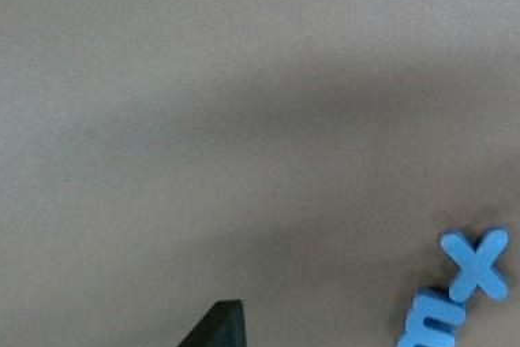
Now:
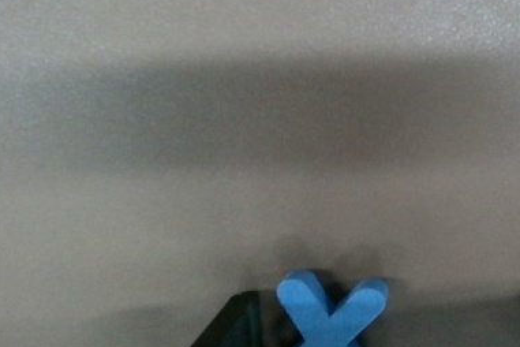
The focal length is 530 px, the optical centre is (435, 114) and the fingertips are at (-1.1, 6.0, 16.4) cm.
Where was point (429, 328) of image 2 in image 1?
out of view
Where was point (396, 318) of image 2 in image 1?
[515, 247]
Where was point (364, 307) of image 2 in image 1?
[495, 242]
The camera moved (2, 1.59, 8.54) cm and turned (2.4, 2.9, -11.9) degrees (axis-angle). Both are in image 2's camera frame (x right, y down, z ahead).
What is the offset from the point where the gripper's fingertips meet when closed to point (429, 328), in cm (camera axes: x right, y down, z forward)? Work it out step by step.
Same point in image 1: out of view, so can't triangulate
Depth ≈ 14.6 cm
Right of the camera = (x − centre x) × depth ÷ focal length = (429 − 435) × 14.6 ÷ 530 = -0.2 cm
Down from the camera = (y − centre y) × depth ÷ focal length = (328 − 114) × 14.6 ÷ 530 = 5.9 cm
Offset = (right, down, depth) − fingertips = (-0.2, 5.9, 14.6) − (-1.1, 6.0, 16.4) = (0.9, -0.1, -1.8) cm
Between the fingers? yes
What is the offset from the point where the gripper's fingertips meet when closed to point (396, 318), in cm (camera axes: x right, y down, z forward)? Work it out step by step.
Same point in image 1: (515, 247)
Lens distortion: small
Without the rotation = (515, 247) rotated by (-2.4, -2.9, 11.9) degrees = (457, 281)
Disparity in x = 457 − 396 = 61 px
Pixels from centre = 457 − 435 = 22 px
Depth = (focal length × move right − pixels from centre × move ahead) ÷ disparity = (530 × 2 − 22 × 8.54) ÷ 61 = (1060 − 187.88) ÷ 61 = 872.12 ÷ 61 = 14.3 cm
Right of the camera = (x − centre x) × depth ÷ focal length = (396 − 435) × 14.3 ÷ 530 = -1.1 cm
Down from the camera = (y − centre y) × depth ÷ focal length = (318 − 114) × 14.3 ÷ 530 = 5.5 cm
Offset = (right, down, depth) − fingertips = (-1.1, 5.5, 14.3) − (-1.1, 6.0, 16.4) = (0.0, -0.5, -2.1) cm
Between the fingers? yes
